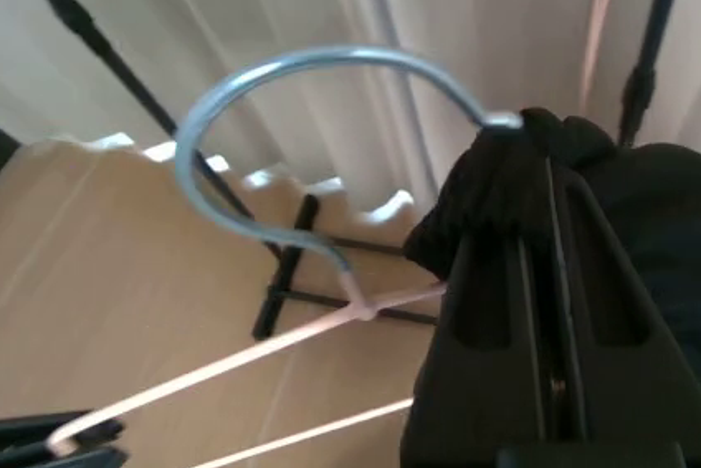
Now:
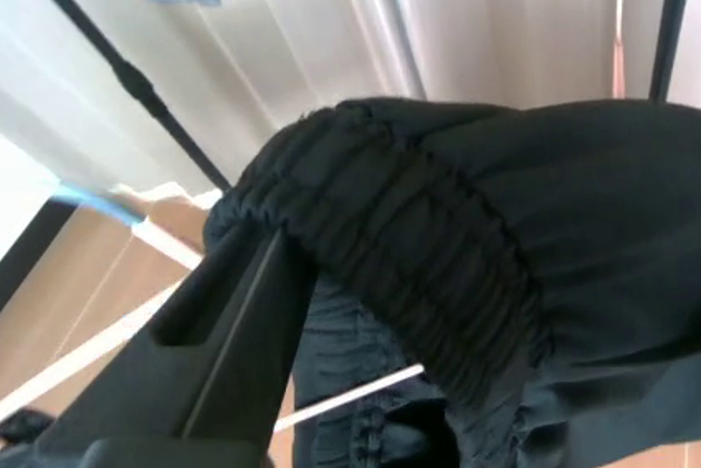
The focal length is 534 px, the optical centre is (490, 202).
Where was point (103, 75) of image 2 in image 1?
[34, 3]
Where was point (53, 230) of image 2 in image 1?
out of view
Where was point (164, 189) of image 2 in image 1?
[112, 140]
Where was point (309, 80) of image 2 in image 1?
[271, 21]
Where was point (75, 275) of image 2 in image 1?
[10, 223]
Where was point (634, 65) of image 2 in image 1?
[619, 23]
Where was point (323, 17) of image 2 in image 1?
out of view
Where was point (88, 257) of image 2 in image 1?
[25, 204]
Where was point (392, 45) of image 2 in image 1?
out of view
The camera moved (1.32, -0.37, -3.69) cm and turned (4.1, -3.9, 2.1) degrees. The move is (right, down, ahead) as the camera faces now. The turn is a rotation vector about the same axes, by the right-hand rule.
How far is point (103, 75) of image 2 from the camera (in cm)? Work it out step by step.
In image 1: (34, 3)
Lens distortion: too large to triangulate
Depth ~ 108.2 cm
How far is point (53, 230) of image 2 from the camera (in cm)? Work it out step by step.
In image 1: out of view, so can't triangulate
Depth ~ 172.7 cm
